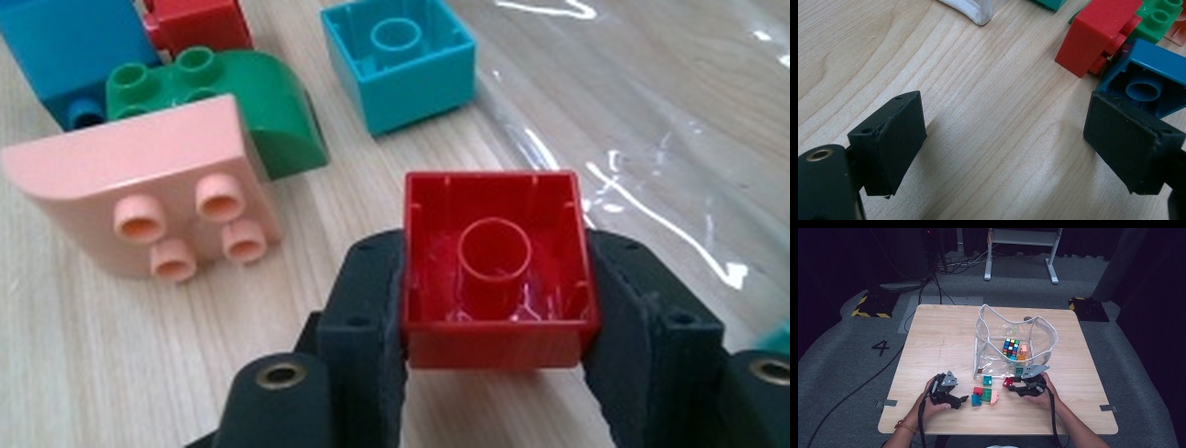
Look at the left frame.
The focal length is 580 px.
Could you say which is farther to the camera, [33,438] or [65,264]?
[65,264]

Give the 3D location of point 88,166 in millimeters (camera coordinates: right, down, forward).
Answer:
(-61, -12, 120)

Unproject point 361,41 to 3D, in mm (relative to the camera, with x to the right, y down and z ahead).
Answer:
(-9, -50, 160)

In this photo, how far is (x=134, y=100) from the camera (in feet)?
0.480

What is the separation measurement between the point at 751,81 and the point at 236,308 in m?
0.154

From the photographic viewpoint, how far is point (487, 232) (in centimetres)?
9.2

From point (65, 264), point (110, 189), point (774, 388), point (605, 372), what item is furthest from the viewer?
point (65, 264)

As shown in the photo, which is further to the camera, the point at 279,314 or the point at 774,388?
the point at 279,314

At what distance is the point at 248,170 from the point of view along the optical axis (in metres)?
0.122

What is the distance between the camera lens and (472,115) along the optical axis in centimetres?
16.2

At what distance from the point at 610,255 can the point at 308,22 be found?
5.62 inches

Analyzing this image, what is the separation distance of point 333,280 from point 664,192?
8.5 centimetres

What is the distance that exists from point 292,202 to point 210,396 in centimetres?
5.1

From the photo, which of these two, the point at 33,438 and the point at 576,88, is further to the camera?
the point at 576,88

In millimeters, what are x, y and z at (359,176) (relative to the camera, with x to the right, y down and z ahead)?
(-9, -12, 153)

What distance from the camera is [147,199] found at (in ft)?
0.391

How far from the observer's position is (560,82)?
0.166 metres

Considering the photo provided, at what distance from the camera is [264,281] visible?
0.138 m

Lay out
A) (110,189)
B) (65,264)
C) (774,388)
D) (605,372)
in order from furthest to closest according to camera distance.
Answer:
1. (65,264)
2. (110,189)
3. (605,372)
4. (774,388)

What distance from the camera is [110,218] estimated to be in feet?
0.403

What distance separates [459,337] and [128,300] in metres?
0.090

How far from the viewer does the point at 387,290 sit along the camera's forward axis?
80 millimetres

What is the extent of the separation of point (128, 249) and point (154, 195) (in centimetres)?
1.9
